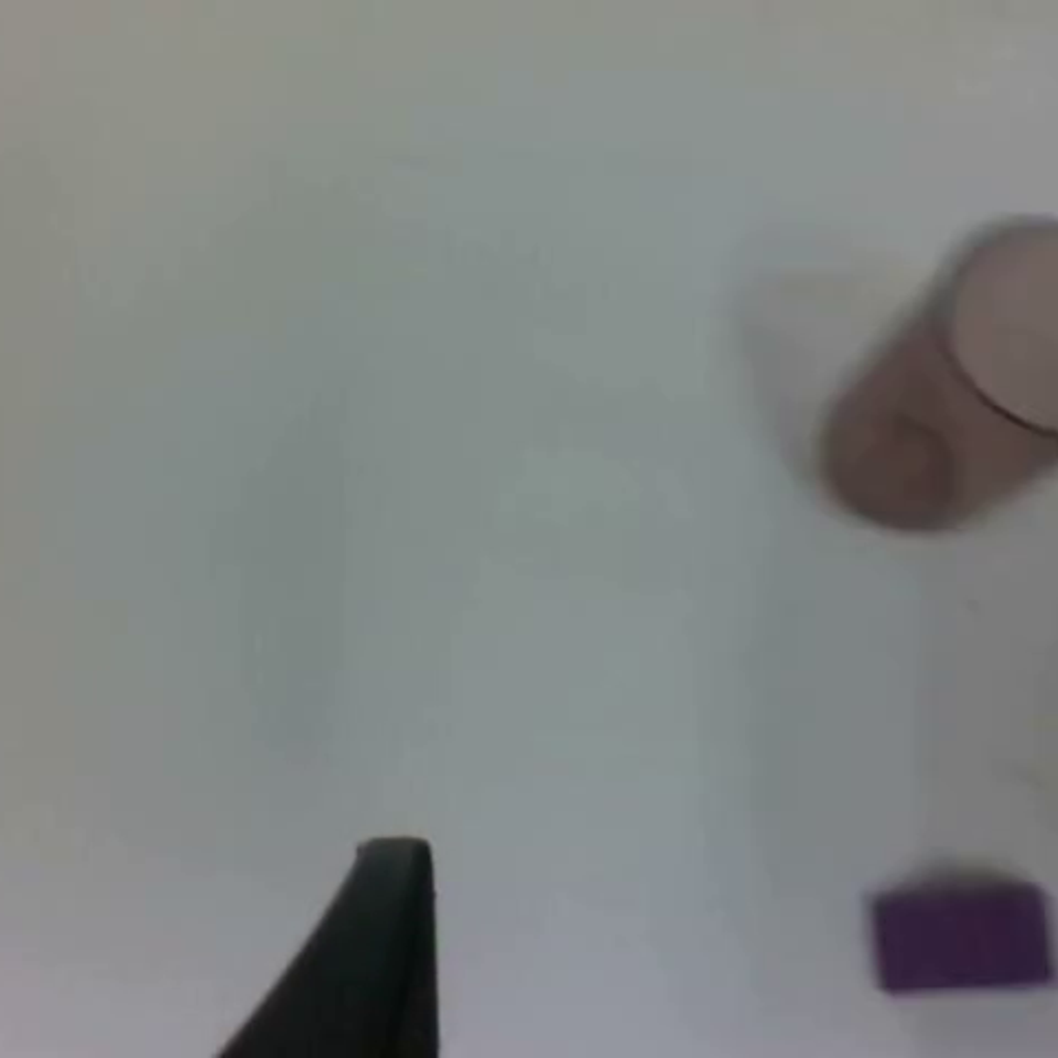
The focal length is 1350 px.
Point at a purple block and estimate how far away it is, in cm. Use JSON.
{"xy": [964, 935], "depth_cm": 40.9}
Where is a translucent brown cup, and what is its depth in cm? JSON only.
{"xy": [1028, 362], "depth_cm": 37.9}
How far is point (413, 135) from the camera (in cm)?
49.0
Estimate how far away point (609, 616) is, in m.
0.43
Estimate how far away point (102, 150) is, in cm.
46.8
